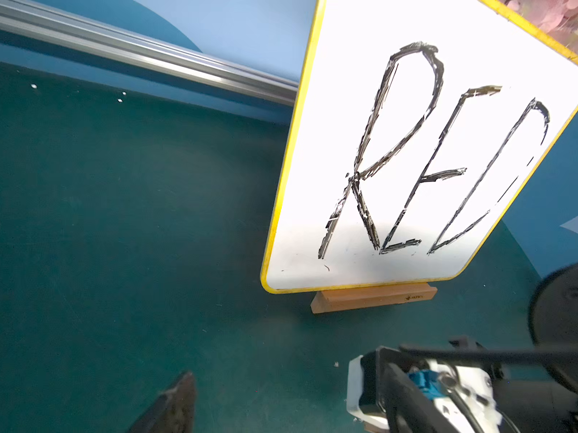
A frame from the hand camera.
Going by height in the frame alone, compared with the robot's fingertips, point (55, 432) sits lower.
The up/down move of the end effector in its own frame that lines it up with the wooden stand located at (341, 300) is 11.5 centimetres down.
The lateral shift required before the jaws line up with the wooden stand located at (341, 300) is 6.4 centimetres right.
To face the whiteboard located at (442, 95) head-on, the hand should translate 13.7 centimetres right and 9.0 centimetres up.
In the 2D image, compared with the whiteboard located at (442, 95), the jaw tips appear lower.
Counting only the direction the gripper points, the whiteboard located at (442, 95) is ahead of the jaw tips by 18.0 centimetres.
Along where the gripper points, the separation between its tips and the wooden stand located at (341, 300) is 16.2 centimetres.
